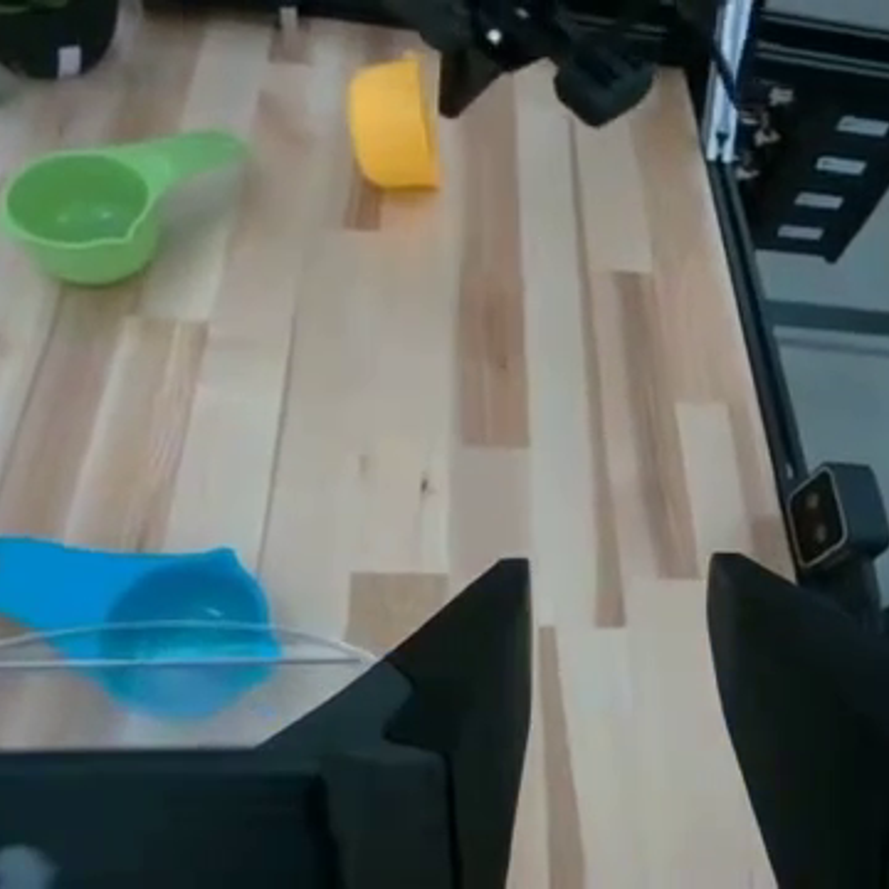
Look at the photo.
Q: how far are the fingertips from the yellow cup? No need to be exact. Reply in plain English. Answer: Measured from the fingertips, the yellow cup is 44cm away.
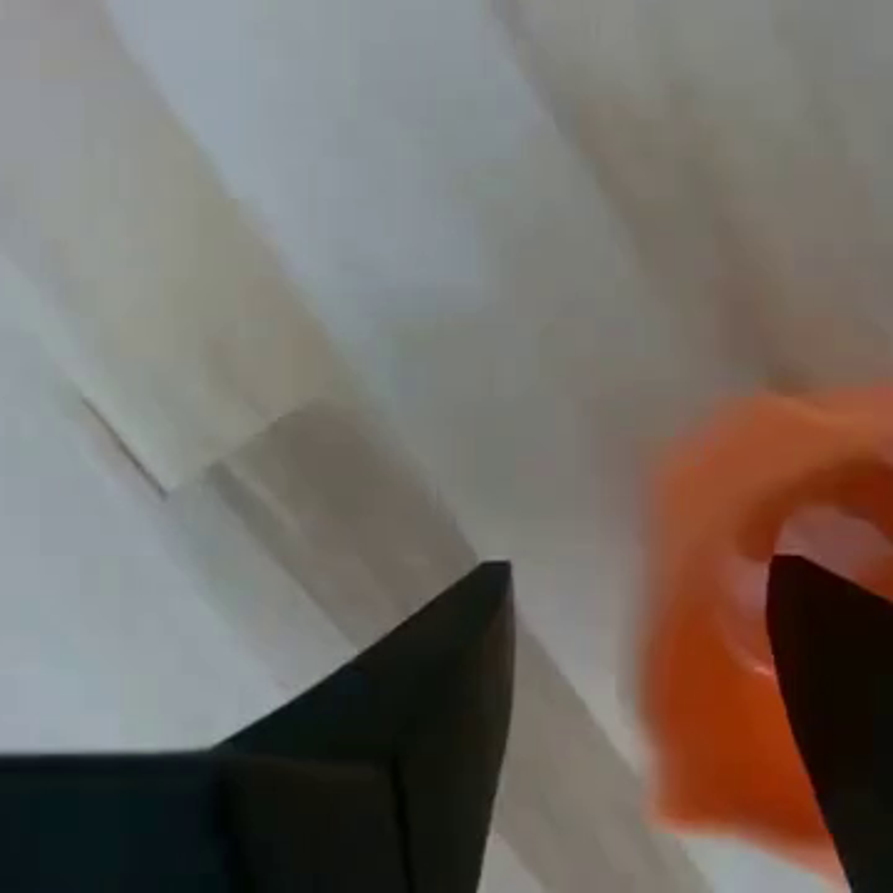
Q: how far are the fingertips from the orange measuring cup? No need to be exact. Reply in plain English. Answer: Measured from the fingertips, the orange measuring cup is 4cm away.
